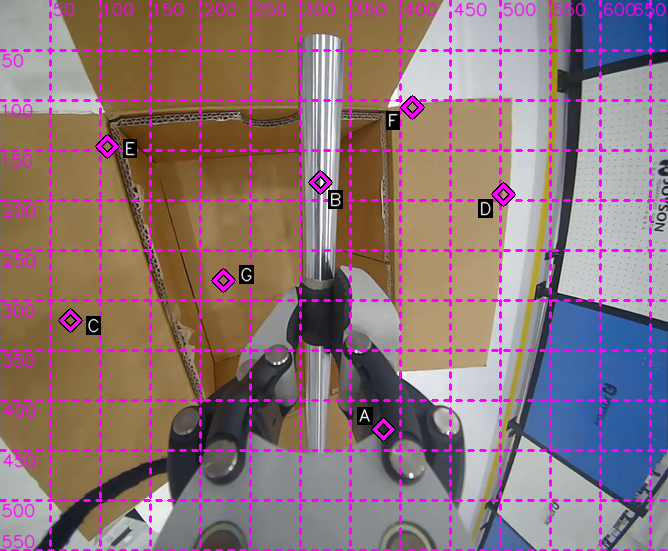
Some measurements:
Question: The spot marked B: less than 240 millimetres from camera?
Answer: yes

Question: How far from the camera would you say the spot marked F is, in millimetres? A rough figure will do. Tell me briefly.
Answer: Somewhere near 233 millimetres.

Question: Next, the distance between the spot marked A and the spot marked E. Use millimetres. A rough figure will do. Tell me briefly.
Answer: Straight line: 226 millimetres.

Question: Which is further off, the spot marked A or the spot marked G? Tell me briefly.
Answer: the spot marked G

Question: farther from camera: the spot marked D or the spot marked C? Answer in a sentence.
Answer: The spot marked D is more distant.

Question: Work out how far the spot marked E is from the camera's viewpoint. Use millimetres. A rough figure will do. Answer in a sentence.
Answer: It's 157 millimetres away.

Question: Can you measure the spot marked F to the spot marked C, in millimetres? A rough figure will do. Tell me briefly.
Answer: 324 millimetres

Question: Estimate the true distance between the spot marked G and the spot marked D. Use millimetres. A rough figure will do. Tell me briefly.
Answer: 367 millimetres or so.

